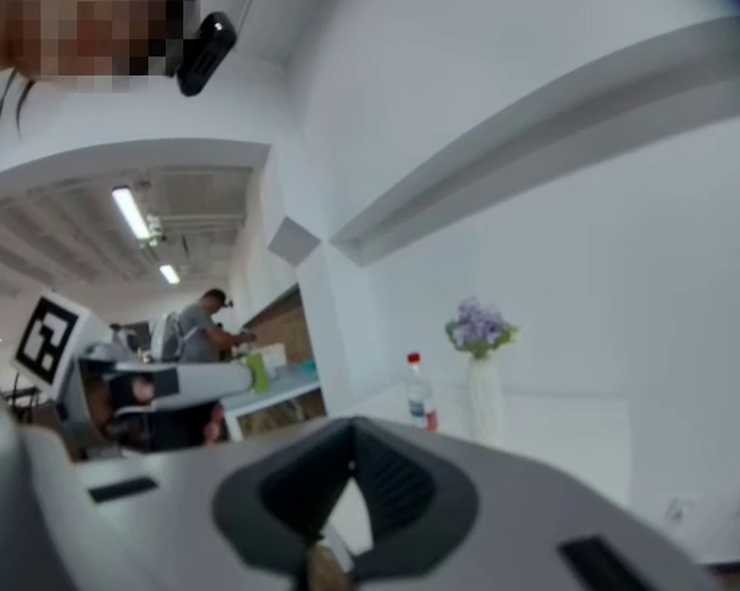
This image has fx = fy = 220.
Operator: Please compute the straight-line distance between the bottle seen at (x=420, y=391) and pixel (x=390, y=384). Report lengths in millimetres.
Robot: about 604 mm
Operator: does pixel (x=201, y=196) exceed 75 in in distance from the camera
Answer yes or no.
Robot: yes
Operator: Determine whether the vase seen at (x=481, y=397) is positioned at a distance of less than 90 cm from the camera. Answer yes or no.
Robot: yes
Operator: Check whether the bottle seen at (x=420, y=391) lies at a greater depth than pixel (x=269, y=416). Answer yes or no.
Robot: no
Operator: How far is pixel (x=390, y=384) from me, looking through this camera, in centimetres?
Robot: about 102.7 cm
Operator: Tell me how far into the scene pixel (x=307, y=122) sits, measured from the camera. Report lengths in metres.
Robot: about 1.049 m
